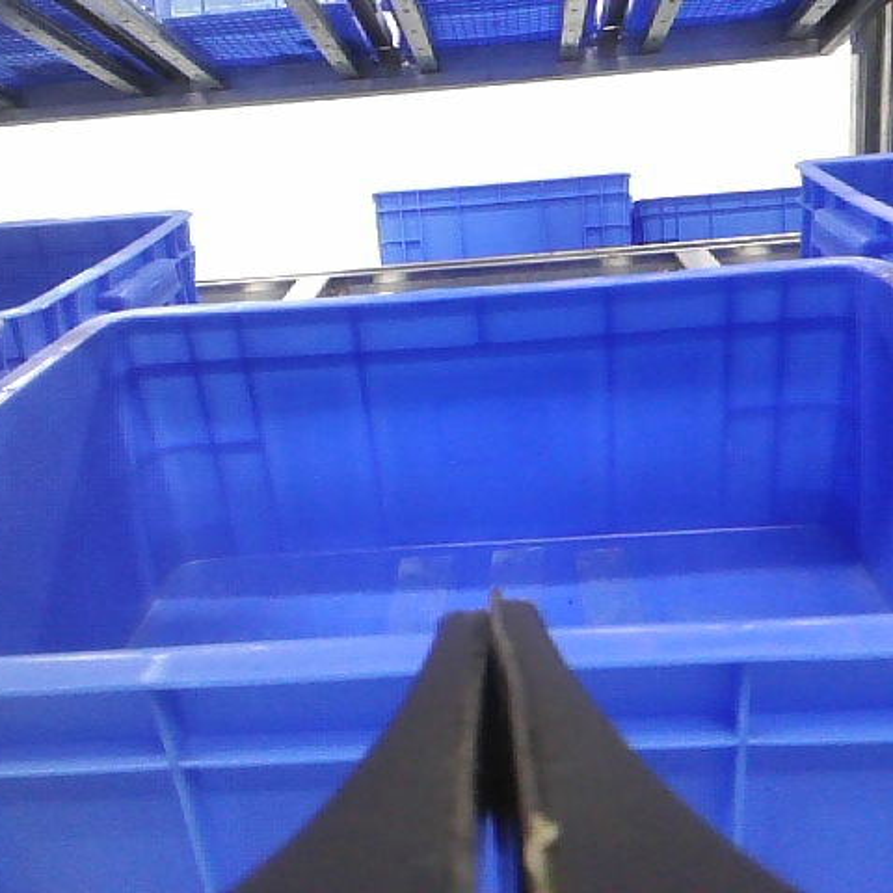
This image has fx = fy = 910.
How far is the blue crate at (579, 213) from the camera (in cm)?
154.8
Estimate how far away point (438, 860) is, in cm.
6.4
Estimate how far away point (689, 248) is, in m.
1.191
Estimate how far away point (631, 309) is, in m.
0.497
